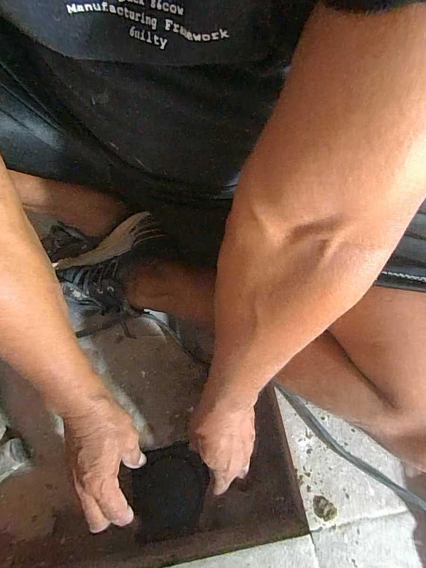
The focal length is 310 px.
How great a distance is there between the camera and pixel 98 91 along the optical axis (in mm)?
238

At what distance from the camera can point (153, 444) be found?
442 mm

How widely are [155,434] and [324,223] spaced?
402mm

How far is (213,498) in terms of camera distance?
39.9 centimetres

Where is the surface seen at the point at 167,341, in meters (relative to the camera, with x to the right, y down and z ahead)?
(-0.074, 0.093, 0.505)

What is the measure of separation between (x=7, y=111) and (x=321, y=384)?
381 millimetres

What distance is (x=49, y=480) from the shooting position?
429mm

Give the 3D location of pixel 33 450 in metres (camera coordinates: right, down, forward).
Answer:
(-0.255, 0.237, 0.443)

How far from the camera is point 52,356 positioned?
0.31m

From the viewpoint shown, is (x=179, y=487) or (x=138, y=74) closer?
(x=138, y=74)

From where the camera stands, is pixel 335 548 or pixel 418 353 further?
pixel 335 548

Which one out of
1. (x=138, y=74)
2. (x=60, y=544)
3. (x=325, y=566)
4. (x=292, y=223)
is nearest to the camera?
(x=292, y=223)

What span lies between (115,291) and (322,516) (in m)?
0.36

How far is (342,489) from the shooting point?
0.34 meters

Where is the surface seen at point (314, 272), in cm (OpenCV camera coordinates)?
(6.1, -0.7, 18.7)

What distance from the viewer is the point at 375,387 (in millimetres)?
254

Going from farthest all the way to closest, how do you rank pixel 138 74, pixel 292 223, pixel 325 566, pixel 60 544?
pixel 60 544 > pixel 325 566 > pixel 138 74 > pixel 292 223

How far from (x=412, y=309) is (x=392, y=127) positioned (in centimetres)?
17.2

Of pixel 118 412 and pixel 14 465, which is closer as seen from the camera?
pixel 118 412

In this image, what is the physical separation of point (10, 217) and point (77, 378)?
17.1 cm

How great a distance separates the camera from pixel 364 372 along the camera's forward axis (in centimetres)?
25.7

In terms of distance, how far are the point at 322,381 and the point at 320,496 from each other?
15.4 centimetres

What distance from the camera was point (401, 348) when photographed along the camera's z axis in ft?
0.78
